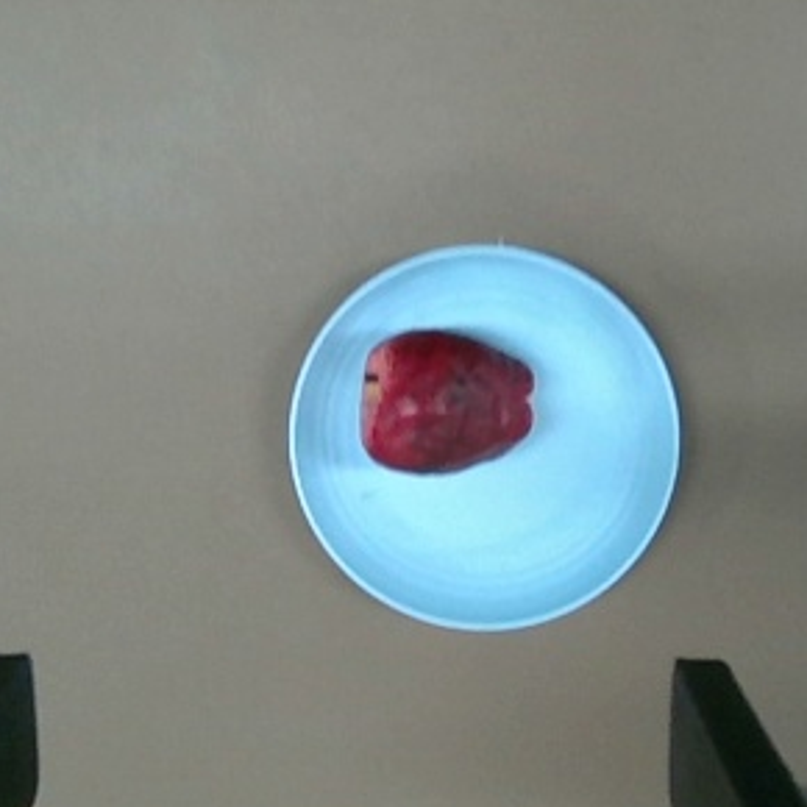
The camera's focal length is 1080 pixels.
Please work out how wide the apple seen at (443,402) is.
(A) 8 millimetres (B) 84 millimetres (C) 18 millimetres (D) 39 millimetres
(B) 84 millimetres
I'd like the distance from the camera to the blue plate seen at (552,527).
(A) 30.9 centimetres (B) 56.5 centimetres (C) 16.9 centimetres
(B) 56.5 centimetres
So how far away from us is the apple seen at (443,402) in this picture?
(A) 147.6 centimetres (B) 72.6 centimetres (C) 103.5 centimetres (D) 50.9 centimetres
(D) 50.9 centimetres
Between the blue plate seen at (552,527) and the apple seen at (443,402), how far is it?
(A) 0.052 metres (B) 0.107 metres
(B) 0.107 metres
